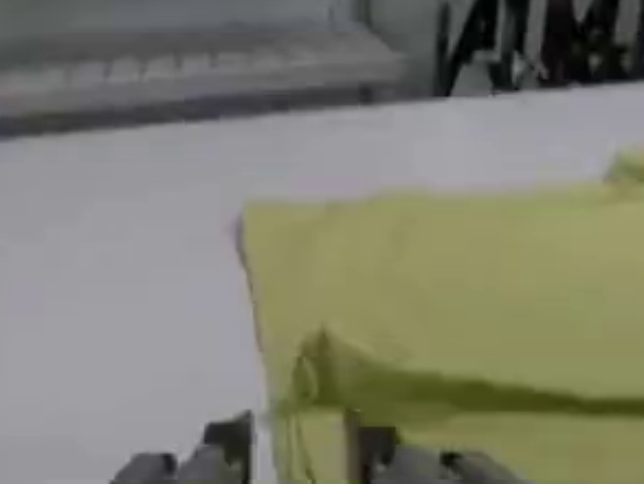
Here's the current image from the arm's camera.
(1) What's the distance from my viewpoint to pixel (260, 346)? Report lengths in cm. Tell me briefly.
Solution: The depth of pixel (260, 346) is 35.9 cm.
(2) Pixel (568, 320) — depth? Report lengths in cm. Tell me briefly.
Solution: Along the camera's viewing axis, pixel (568, 320) is 36.9 cm out.
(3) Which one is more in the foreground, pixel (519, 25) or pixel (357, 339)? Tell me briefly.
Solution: From the camera's viewpoint, the closer of pixel (519, 25) and pixel (357, 339) is pixel (357, 339).
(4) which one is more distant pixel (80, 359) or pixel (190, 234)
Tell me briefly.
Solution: Ranking pixel (80, 359) and pixel (190, 234) by depth, the farther comes out as pixel (190, 234).
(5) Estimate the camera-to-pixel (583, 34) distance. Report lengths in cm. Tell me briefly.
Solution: The camera sees pixel (583, 34) at a depth of 134.8 cm.
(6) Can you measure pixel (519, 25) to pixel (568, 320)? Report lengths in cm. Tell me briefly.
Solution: As the crow flies, pixel (519, 25) to pixel (568, 320) is 101.3 cm.
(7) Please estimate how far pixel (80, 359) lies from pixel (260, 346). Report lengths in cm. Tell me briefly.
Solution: The distance from pixel (80, 359) to pixel (260, 346) is 9.1 cm.
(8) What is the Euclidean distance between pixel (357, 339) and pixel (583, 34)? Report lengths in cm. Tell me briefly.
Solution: The distance from pixel (357, 339) to pixel (583, 34) is 116.7 cm.
